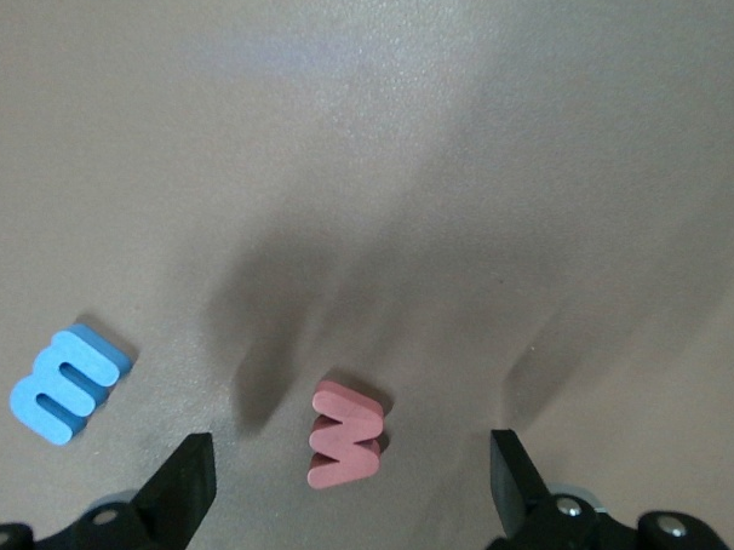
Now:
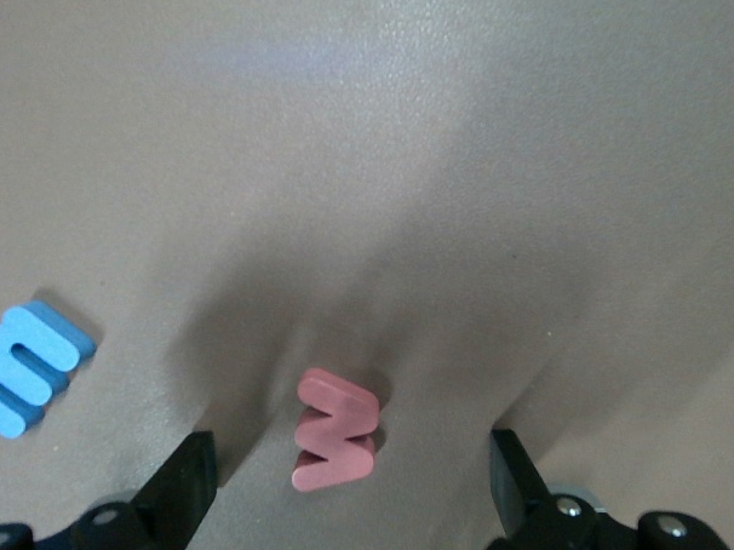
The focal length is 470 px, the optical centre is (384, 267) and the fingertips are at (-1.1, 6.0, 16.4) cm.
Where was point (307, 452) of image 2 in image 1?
[320, 454]
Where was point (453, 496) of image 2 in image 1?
[451, 490]
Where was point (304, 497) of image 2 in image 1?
[318, 493]
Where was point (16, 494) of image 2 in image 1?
[61, 494]
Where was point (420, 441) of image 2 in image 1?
[421, 442]
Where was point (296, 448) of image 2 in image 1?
[310, 451]
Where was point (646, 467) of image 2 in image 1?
[622, 448]
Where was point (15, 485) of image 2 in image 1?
[60, 486]
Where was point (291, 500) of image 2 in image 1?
[306, 496]
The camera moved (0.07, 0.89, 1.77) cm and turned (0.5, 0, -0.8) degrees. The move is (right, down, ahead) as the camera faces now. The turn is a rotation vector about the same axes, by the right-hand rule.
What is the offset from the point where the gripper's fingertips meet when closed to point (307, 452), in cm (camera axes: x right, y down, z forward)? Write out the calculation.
Match in image 1: (320, 454)
Lens distortion: small
With the camera's turn undone = (320, 454) rotated by (-0.5, 0, 0.8) degrees = (317, 458)
Parallax in x = 317 − 307 = 10 px
Pixels from centre = 317 − 384 = -67 px
Depth = (focal length × move right − pixels from centre × move ahead) / parallax = (470 × 0.07 − (-67) × 1.77) / 10 = (32.9 − (-118.59)) / 10 = 151.49 / 10 = 15.1 cm
Right of the camera = (x − centre x) × depth / focal length = (307 − 384) × 15.1 / 470 = -2.5 cm
Down from the camera = (y − centre y) × depth / focal length = (452 − 267) × 15.1 / 470 = 5.9 cm
Offset = (right, down, depth) − fingertips = (-2.5, 5.9, 15.1) − (-1.1, 6.0, 16.4) = (-1.4, -0.1, -1.3) cm
Between the fingers? yes
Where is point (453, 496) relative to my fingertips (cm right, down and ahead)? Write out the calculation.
Match in image 1: (451, 490)
Lens distortion: small
With the camera's turn undone = (451, 490) rotated by (-0.5, 0, 0.8) degrees = (448, 496)
Parallax in x = 448 − 453 = -5 px, too small to triangulate
Depth ≈ 14.7 cm
Right of the camera = (x − centre x) × depth / focal length = (453 − 384) × 14.7 / 470 = 2.2 cm
Down from the camera = (y − centre y) × depth / focal length = (496 − 267) × 14.7 / 470 = 7.2 cm
Offset = (right, down, depth) − fingertips = (2.2, 7.2, 14.7) − (-1.1, 6.0, 16.4) = (3.3, 1.2, -1.7) cm
Between the fingers? maybe
